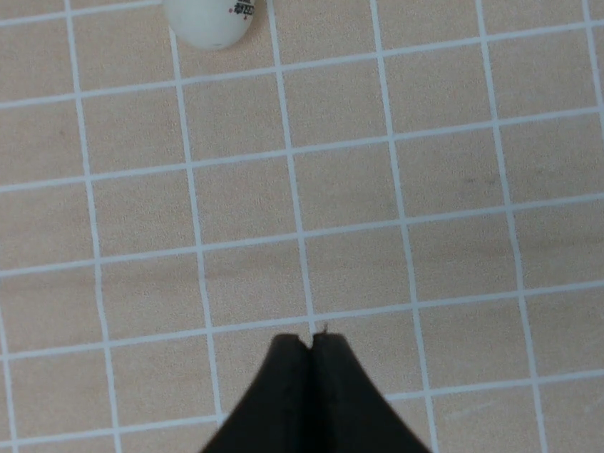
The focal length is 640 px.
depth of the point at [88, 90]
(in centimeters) The camera is separated from the point at [88, 90] by 30.4 centimeters.
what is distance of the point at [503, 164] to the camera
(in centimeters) Seen from the camera, the point at [503, 164] lies at a depth of 29.7 centimeters.
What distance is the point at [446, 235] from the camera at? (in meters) The camera is separated from the point at [446, 235] by 0.296 meters.
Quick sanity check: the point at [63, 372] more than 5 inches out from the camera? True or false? True.
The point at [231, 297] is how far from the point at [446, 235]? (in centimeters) Taking depth into account, the point at [446, 235] and the point at [231, 297] are 10.3 centimeters apart.
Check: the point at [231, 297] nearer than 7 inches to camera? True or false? False.
